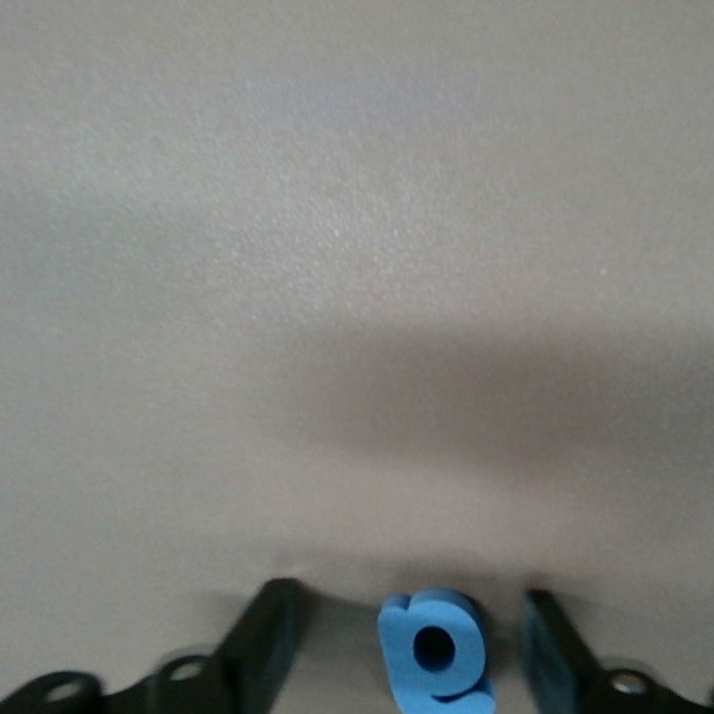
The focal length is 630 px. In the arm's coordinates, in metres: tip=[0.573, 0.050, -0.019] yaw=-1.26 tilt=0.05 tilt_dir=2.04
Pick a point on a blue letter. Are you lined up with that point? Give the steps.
Blue letter: at (434, 660)
Spot straight below the gripper: (410, 630)
Gap right in the image ~ 0.007 m
Gap up in the image ~ 0.000 m
Image right, in the arm's axes = (cos(yaw), sin(yaw)) = (cos(-1.26), sin(-1.26)) = (0.306, -0.952)
Image up, in the arm's axes = (-sin(yaw), cos(yaw)) = (0.952, 0.306)
Move = gap right * image right + gap up * image up = 0.007 * (0.306, -0.952) + 0.000 * (0.952, 0.306) = (0.002, -0.007) m
Goal = tip + move = (0.573, 0.050) + (0.002, -0.007) = (0.575, 0.043) m
Length of the move = sqrt(0.002**2 + (-0.007)**2) = 0.007 m
Lined up (within 0.02 m)? 0.007 < 0.02, so yes
